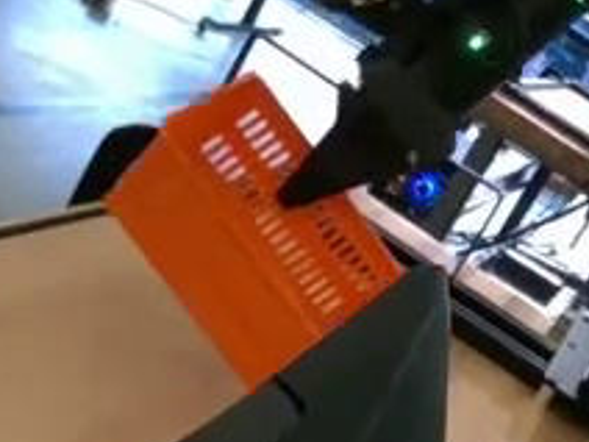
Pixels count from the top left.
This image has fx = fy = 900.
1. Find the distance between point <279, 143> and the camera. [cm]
49.4 cm.
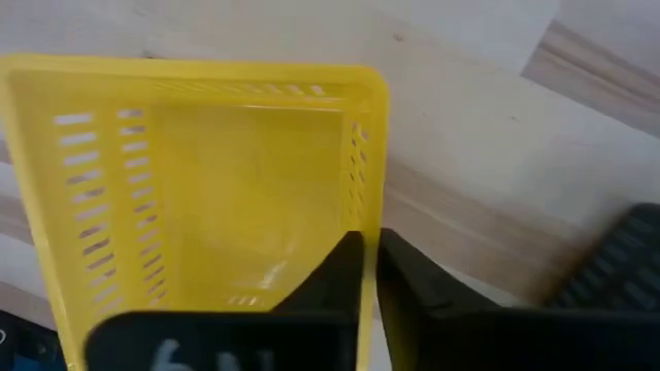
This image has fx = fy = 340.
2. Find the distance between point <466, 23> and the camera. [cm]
13.1 cm.
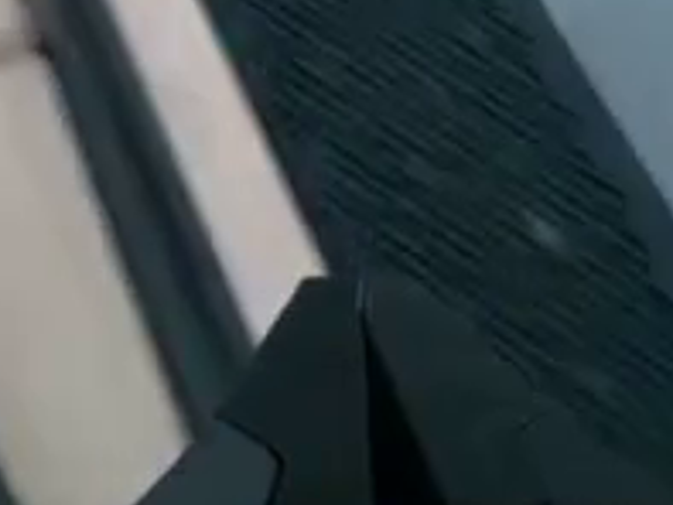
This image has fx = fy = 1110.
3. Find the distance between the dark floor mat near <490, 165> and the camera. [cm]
60.6 cm.
